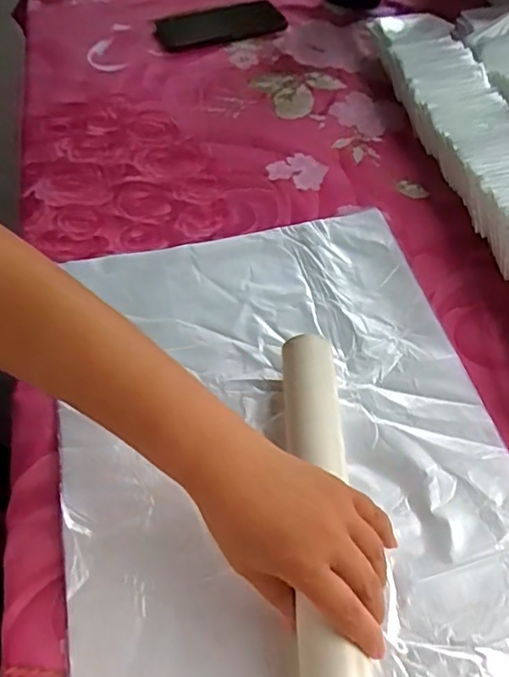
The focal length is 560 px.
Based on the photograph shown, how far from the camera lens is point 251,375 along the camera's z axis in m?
0.446

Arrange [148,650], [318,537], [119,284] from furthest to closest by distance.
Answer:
[119,284] → [148,650] → [318,537]

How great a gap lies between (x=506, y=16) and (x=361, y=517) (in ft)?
2.020

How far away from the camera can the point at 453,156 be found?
53.9cm

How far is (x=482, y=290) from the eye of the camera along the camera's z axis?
48.6 centimetres

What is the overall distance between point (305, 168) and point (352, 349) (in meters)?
0.239

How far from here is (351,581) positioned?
0.293 metres

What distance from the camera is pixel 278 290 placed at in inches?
19.47

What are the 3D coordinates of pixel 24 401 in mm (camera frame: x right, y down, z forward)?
(-173, 50, 448)

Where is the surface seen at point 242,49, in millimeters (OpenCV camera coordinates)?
(-10, -351, 709)

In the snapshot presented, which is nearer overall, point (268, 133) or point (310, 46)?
point (268, 133)

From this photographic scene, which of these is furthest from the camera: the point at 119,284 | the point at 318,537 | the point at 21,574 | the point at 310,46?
the point at 310,46

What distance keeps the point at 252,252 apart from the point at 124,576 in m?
0.296

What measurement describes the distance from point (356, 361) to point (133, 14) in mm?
593

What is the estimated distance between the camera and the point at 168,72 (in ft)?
2.286

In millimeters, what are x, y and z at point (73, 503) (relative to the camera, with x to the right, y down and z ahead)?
(-121, 114, 390)

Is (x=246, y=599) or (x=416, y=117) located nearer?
(x=246, y=599)

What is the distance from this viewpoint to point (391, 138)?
61.0cm

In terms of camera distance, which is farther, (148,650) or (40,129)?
(40,129)

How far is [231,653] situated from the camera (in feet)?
1.061

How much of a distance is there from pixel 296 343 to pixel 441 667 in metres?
0.231

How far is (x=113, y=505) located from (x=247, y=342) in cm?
16.3

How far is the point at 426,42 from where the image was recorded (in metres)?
0.644
